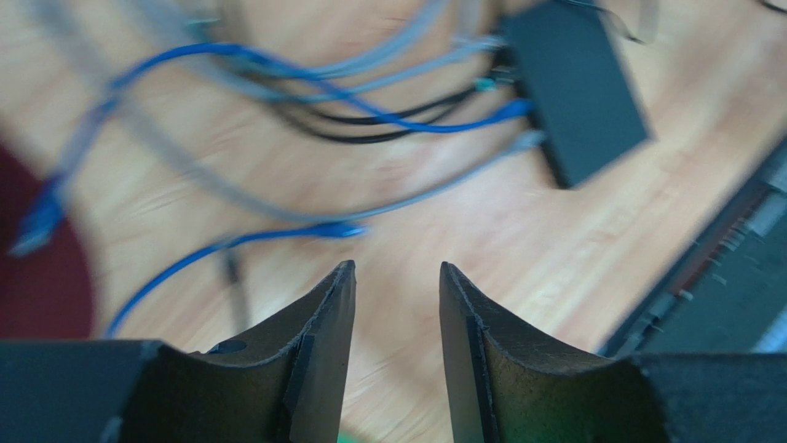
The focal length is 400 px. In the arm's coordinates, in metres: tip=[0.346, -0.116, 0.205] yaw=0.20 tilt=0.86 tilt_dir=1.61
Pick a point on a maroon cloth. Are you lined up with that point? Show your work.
Maroon cloth: at (45, 279)
Where the gripper would land, going straight down: (354, 240)
Offset right in the picture ~ -0.228 m
Offset up in the picture ~ -0.029 m
Picture right, in the arm's axes = (cos(yaw), sin(yaw)) = (cos(0.20), sin(0.20)) = (0.980, 0.199)
Picture up, in the arm's axes = (-sin(yaw), cos(yaw)) = (-0.199, 0.980)
Move = offset right * picture right + offset up * picture up = -0.228 * (0.980, 0.199) + (-0.029) * (-0.199, 0.980) = (-0.218, -0.074) m
Goal = tip + move = (0.346, -0.116) + (-0.218, -0.074) = (0.128, -0.190) m
Distance to move = sqrt((-0.218)**2 + (-0.074)**2) = 0.230 m
Lined up (within 0.02 m)? 0.230 >= 0.02, so no
